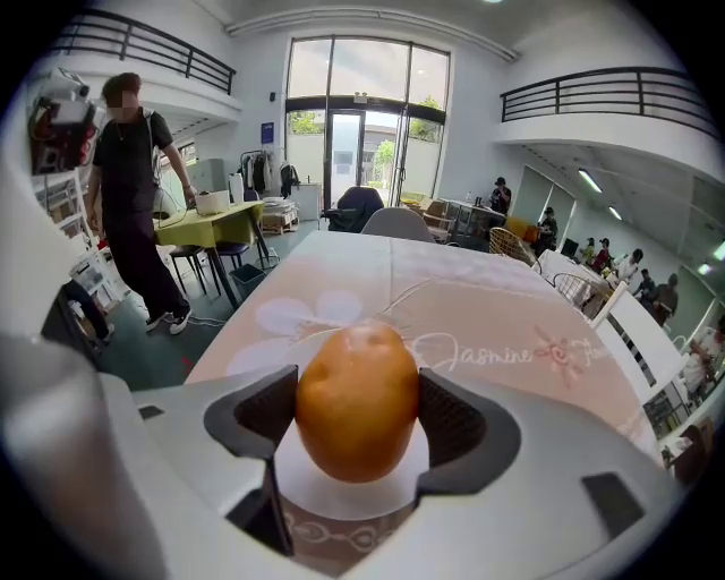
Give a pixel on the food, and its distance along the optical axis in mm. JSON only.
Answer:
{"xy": [356, 397], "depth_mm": 64}

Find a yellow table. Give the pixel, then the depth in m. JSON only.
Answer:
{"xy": [215, 221], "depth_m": 0.738}

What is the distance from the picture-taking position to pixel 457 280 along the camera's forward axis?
301mm

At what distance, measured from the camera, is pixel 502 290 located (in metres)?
0.286

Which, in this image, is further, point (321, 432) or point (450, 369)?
point (450, 369)

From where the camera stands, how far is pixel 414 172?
335.2 cm

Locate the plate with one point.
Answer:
(340, 485)

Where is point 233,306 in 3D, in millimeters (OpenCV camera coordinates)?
(-877, 131, 1004)

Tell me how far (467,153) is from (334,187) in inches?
121.36

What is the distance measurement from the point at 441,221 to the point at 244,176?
13.328ft

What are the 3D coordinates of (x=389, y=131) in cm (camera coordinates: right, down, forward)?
(57.4, -335.1, 291.2)

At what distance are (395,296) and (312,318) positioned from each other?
12.2cm

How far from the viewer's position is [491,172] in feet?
9.705

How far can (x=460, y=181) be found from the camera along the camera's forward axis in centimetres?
316.3

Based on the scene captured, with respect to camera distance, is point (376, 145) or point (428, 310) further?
point (376, 145)

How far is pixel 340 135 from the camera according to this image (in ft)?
9.679

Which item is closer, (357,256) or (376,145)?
(357,256)

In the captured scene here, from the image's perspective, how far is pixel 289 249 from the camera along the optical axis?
2.225m

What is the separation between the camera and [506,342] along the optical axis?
0.180m

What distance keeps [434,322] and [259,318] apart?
218mm
